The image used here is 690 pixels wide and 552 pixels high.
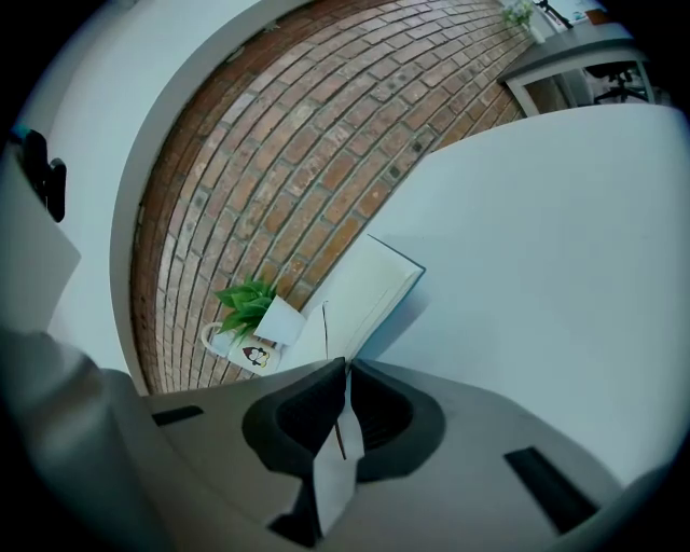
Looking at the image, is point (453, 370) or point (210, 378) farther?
point (210, 378)

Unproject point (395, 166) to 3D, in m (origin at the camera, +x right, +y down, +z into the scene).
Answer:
(0.138, -0.312, 0.399)

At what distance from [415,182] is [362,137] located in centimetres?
19.8

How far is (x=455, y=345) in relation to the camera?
95mm

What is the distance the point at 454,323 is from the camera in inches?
4.11

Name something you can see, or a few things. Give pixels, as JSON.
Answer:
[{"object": "notebook", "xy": [368, 290]}]

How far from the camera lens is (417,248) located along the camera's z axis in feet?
0.644

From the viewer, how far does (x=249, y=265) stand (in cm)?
44.6

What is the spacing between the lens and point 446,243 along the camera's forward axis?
0.513 ft

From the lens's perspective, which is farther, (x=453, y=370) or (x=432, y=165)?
(x=432, y=165)

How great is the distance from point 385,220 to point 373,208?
10.2 centimetres

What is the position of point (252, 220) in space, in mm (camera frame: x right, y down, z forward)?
(-261, -156, 403)

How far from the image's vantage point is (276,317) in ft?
1.077

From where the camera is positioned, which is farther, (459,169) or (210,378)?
(210,378)

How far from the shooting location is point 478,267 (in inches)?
4.36

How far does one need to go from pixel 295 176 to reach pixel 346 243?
231mm

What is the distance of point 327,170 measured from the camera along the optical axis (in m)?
0.385

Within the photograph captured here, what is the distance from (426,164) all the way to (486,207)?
31.5cm
